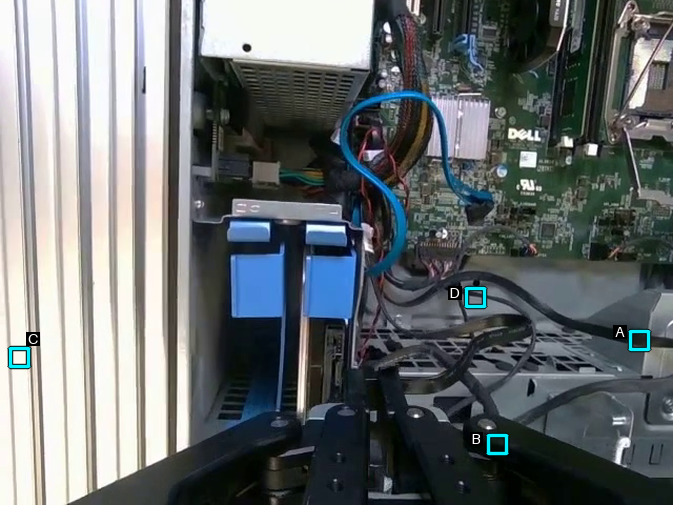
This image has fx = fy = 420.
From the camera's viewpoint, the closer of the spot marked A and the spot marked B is the spot marked B.
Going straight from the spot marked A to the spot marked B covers 220 millimetres.
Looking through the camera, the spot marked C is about 312 millimetres away.
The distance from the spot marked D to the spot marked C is 357 millimetres.
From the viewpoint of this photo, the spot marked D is 336 millimetres away.
